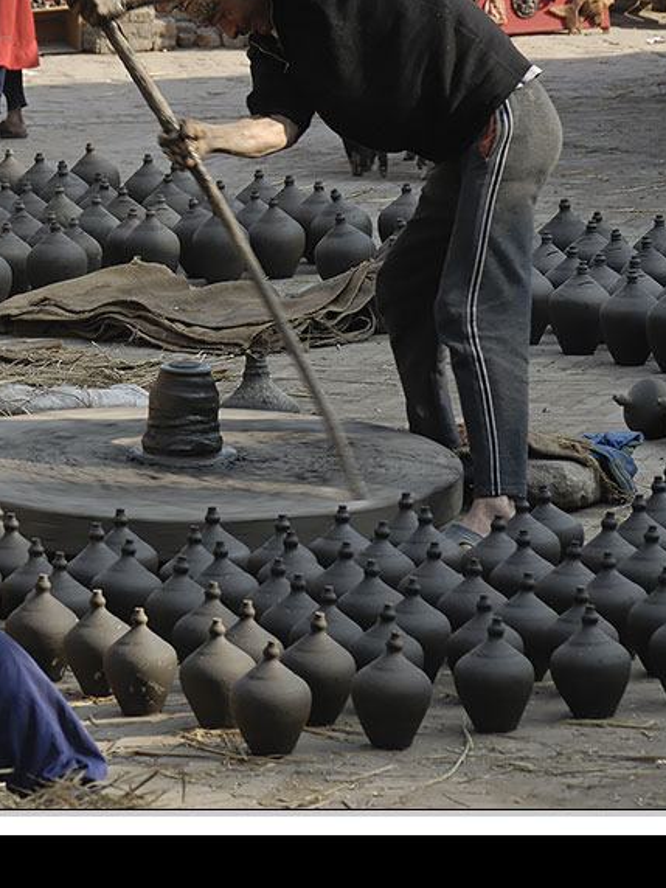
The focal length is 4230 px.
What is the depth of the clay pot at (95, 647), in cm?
917.2
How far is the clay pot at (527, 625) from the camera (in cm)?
932.0
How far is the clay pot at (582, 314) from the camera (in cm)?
1549.2
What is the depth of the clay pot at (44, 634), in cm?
933.6
